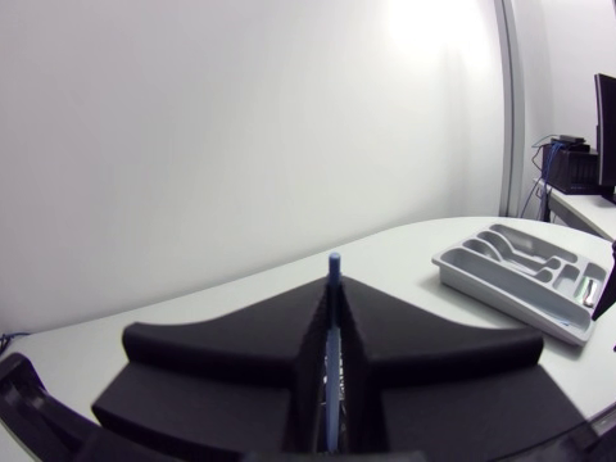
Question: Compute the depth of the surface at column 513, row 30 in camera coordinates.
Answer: 563 millimetres.

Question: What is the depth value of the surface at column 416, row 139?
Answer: 830 millimetres.

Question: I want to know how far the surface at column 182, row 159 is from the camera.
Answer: 558 millimetres.

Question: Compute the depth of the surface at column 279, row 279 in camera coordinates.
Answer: 662 millimetres.

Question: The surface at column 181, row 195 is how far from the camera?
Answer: 580 millimetres.

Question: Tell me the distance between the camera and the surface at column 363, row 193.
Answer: 795 millimetres.

